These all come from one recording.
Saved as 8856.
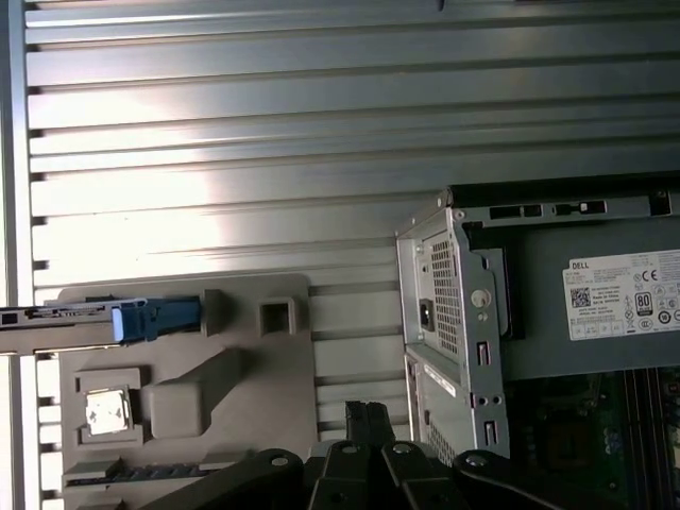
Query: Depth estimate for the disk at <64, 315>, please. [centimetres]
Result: 21.7 cm
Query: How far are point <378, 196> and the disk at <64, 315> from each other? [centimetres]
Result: 25.8 cm
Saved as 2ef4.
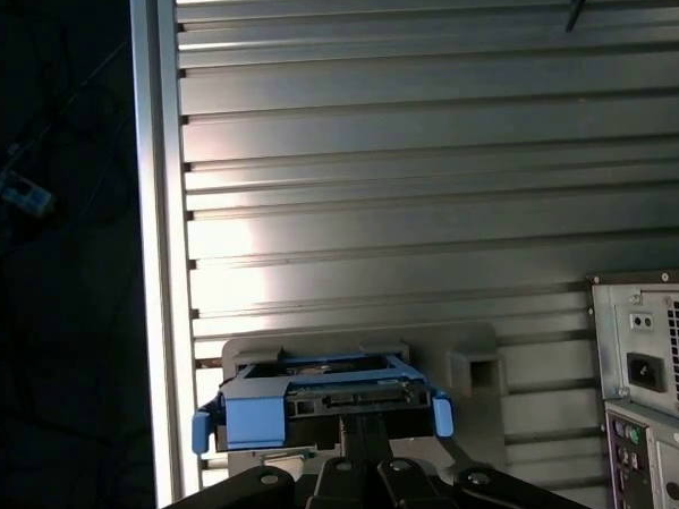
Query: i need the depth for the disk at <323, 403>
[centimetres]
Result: 20.4 cm
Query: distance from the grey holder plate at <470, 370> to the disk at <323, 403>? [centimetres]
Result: 18.4 cm
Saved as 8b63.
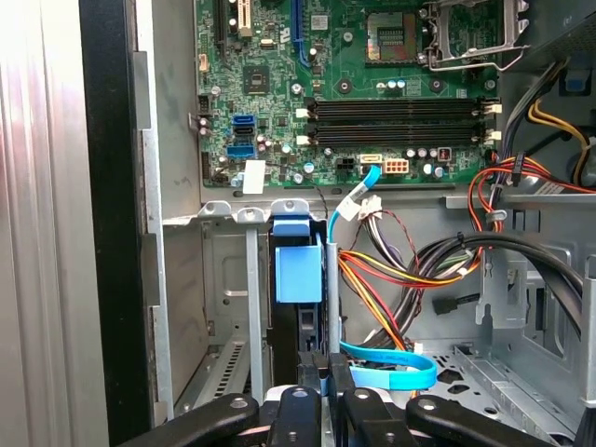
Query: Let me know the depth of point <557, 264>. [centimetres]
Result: 21.7 cm
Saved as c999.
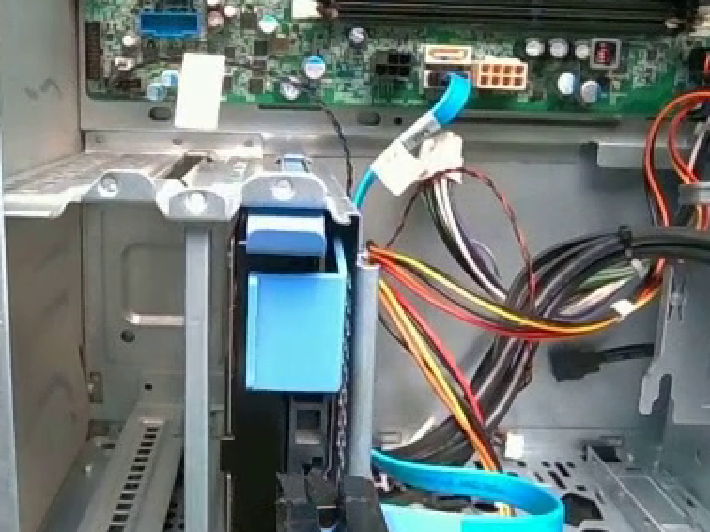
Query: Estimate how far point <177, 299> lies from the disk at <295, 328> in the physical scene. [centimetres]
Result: 16.7 cm
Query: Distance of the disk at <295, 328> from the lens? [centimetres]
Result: 16.1 cm
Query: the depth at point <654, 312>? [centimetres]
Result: 33.5 cm
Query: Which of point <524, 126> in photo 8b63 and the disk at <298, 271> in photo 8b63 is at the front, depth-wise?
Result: The disk at <298, 271> in photo 8b63
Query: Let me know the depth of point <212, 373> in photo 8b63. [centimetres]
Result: 26.2 cm
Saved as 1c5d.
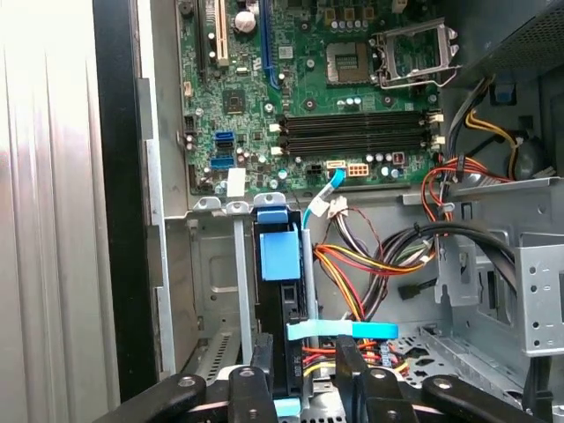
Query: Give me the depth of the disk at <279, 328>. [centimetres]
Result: 19.2 cm
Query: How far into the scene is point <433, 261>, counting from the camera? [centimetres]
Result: 34.8 cm
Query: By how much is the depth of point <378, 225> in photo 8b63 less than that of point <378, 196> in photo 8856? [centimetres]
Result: 8.0 cm
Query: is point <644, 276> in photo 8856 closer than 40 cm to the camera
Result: Yes
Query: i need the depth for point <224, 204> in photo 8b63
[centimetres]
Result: 16.6 cm
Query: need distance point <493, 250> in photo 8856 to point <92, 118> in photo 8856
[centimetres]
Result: 36.8 cm
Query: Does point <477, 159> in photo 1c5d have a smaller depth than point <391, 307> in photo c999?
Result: No
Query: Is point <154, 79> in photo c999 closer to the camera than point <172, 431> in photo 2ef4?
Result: Yes
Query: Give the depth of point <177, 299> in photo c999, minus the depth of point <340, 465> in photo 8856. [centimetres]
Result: 21.3 cm
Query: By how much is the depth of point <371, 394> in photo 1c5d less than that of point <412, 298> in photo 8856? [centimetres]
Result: 26.8 cm
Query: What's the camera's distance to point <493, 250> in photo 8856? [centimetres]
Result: 20.7 cm
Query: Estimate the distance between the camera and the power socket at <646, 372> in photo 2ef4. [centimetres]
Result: 32.7 cm
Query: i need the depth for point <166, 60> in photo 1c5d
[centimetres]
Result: 29.6 cm
